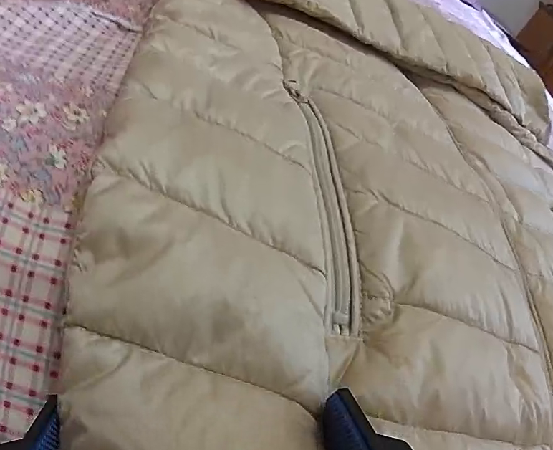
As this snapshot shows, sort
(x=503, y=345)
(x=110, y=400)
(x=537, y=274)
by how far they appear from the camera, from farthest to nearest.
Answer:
(x=537, y=274) > (x=503, y=345) > (x=110, y=400)

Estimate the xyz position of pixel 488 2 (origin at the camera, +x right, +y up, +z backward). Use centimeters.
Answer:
(124.3, 129.2, -205.6)

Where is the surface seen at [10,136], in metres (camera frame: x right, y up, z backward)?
(-0.090, 0.034, -0.131)

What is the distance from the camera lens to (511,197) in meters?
0.275

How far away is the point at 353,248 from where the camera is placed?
16.0cm

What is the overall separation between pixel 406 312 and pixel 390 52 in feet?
0.821

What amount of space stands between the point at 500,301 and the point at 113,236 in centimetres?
16.8

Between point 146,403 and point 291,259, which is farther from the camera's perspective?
point 291,259

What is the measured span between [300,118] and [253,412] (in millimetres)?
137

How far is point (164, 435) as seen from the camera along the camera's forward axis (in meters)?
0.088

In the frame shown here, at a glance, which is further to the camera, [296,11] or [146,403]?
[296,11]

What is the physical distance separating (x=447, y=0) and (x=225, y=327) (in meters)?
1.397

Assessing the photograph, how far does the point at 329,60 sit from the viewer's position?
266 mm

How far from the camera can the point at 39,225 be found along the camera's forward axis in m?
0.122

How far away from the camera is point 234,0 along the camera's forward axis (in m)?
0.259

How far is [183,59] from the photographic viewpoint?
0.607 ft

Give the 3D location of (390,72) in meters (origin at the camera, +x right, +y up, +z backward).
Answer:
(0.089, 0.117, -0.314)

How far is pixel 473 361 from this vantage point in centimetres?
15.3

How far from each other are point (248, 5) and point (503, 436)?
275 millimetres

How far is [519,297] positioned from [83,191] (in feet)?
0.665

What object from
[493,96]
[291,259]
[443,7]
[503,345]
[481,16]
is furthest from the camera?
[481,16]

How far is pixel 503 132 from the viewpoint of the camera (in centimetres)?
36.4

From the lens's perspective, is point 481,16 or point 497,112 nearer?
point 497,112
